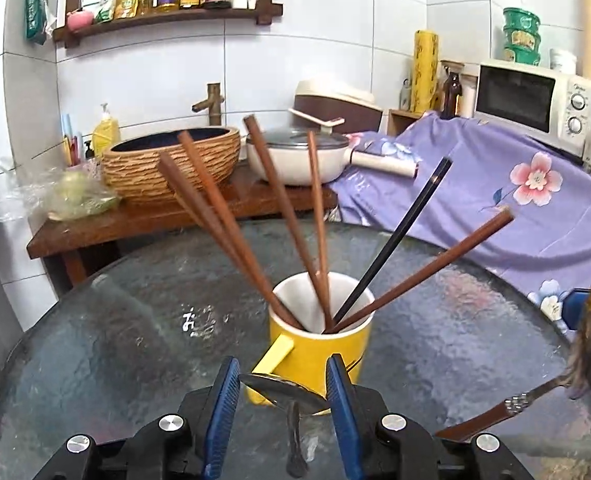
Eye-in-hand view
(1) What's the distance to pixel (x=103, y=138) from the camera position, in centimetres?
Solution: ~86.6 centimetres
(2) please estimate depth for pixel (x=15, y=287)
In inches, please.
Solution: ~24.9 inches
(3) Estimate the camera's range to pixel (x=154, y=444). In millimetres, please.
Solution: ~61 millimetres
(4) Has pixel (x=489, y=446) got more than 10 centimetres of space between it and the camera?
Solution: no
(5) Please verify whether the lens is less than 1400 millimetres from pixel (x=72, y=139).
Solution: yes
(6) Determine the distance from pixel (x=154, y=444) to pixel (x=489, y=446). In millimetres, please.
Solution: ~85 millimetres
